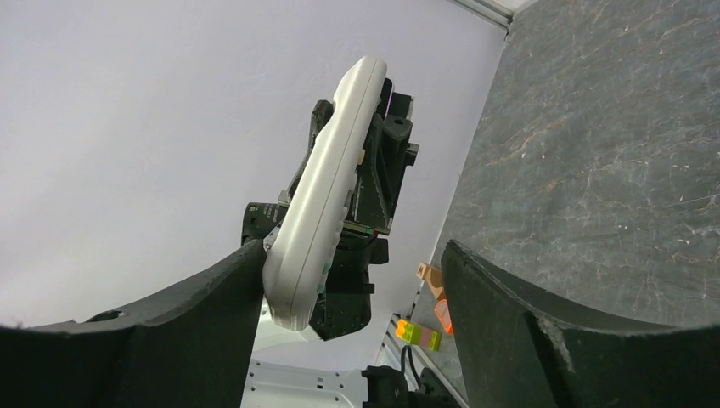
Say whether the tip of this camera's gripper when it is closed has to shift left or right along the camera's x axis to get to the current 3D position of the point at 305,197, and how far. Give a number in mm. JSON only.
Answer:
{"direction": "left", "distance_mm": 18}

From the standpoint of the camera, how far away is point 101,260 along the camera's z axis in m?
0.70

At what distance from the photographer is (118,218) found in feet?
2.31

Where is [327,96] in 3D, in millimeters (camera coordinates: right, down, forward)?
(-65, -227, 767)

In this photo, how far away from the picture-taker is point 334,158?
5.69 inches

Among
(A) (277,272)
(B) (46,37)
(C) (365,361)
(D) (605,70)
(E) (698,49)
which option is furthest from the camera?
(C) (365,361)

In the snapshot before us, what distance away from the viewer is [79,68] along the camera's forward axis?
66.6 cm

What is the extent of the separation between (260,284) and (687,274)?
0.37 m

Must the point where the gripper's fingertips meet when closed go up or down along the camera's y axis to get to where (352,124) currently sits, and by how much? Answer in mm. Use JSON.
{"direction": "up", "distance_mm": 51}

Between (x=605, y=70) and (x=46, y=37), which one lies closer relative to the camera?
(x=605, y=70)

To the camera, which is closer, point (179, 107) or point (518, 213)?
point (518, 213)

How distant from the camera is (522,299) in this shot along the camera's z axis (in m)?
0.09

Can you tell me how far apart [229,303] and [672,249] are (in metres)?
0.40

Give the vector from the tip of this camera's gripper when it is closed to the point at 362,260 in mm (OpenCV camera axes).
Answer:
(6, 34, 188)

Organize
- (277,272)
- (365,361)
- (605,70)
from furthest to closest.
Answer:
(365,361), (605,70), (277,272)

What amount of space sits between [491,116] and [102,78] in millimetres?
743

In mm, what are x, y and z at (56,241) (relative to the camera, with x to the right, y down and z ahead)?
(-569, 69, 685)

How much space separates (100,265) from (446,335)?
665mm

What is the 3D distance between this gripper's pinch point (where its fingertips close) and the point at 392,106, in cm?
20.1

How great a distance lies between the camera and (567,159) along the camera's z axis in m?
0.49

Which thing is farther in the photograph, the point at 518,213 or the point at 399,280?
the point at 399,280

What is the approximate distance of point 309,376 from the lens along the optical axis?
0.49m

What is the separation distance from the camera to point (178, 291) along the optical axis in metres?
0.09

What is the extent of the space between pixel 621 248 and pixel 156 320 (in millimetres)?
444

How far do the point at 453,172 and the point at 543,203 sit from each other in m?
0.33

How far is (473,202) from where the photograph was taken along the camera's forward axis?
68.6 centimetres

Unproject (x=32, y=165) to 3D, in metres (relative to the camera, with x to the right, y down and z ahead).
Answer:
(-0.595, -0.073, 0.665)
